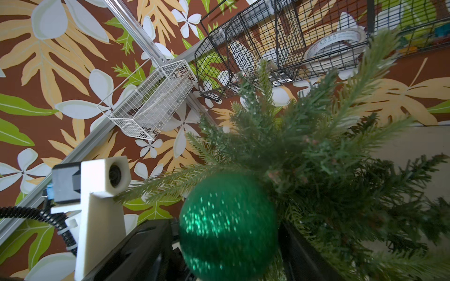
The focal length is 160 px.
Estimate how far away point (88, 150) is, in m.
0.450
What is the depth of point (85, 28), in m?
0.471
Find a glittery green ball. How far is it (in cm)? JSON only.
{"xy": [228, 227], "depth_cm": 7.4}
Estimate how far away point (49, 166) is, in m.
0.413
